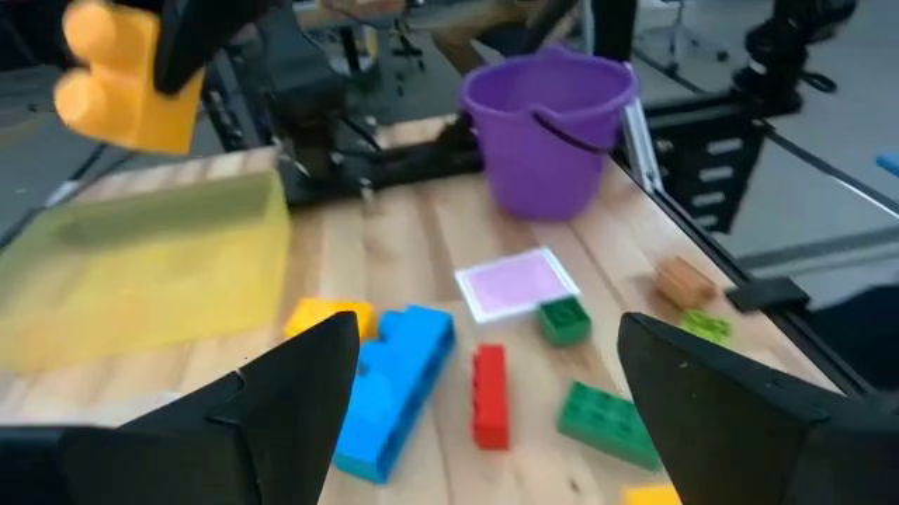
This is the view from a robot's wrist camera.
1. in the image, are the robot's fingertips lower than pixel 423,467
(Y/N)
N
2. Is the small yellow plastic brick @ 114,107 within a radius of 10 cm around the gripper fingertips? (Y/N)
N
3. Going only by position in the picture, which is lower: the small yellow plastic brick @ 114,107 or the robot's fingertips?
the robot's fingertips
